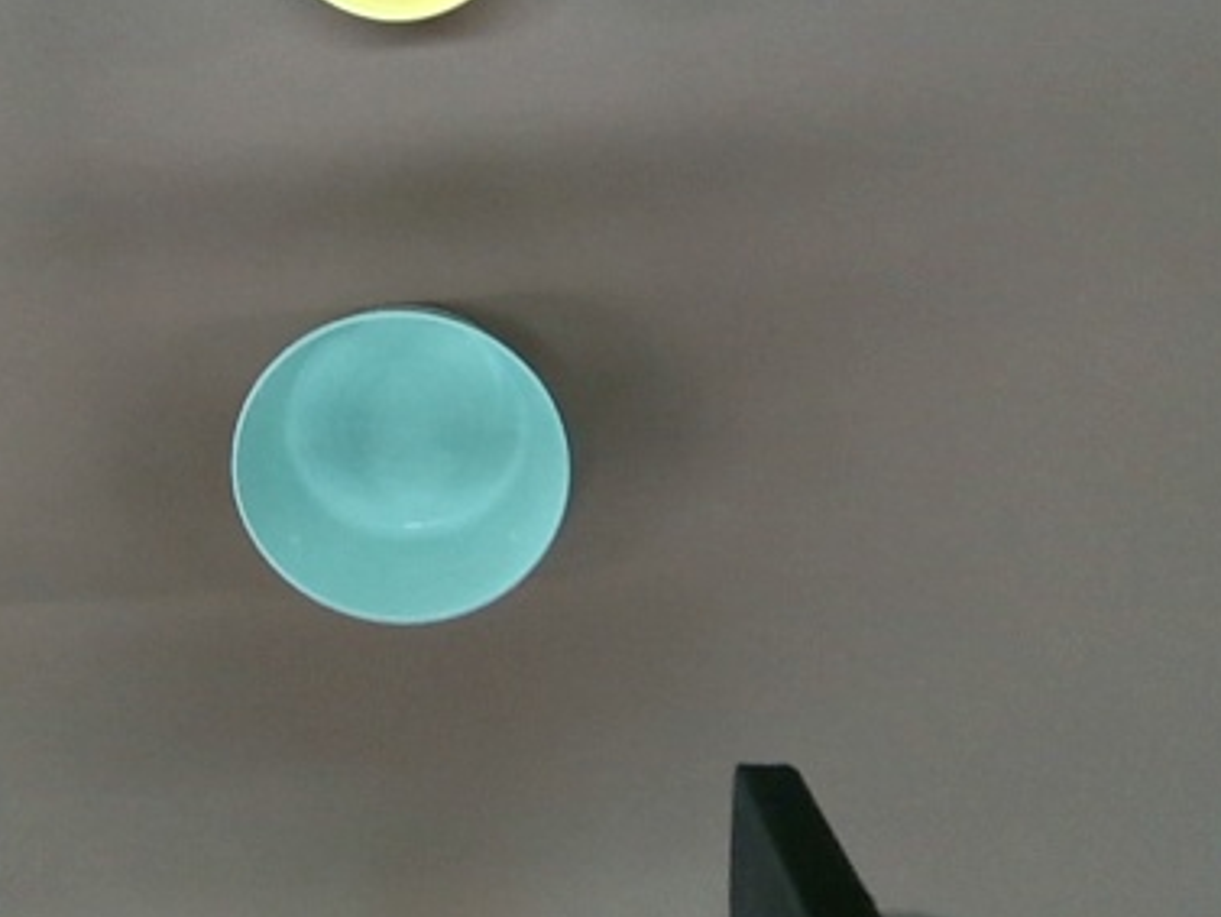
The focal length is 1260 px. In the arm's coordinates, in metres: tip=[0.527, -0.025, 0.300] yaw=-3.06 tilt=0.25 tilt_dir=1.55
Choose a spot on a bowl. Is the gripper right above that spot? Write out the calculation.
Bowl: pixel (396, 471)
Spot straight below the gripper: (438, 197)
Offset right in the image ≈ -0.019 m
Offset up in the image ≈ -0.109 m
Image right, in the arm's axes = (cos(yaw), sin(yaw)) = (cos(-3.06), sin(-3.06)) = (-0.997, -0.082)
Image up, in the arm's axes = (-sin(yaw), cos(yaw)) = (0.082, -0.997)
Move = offset right · image right + offset up · image up = -0.019 · (-0.997, -0.082) + (-0.109) · (0.082, -0.997) = (0.010, 0.110) m
Goal = tip + move = (0.527, -0.025) + (0.010, 0.110) = (0.537, 0.085) m
Distance to move = √(0.010² + 0.110²) = 0.110 m
Lined up (within 0.02 m)? 0.110 ≥ 0.02, so no
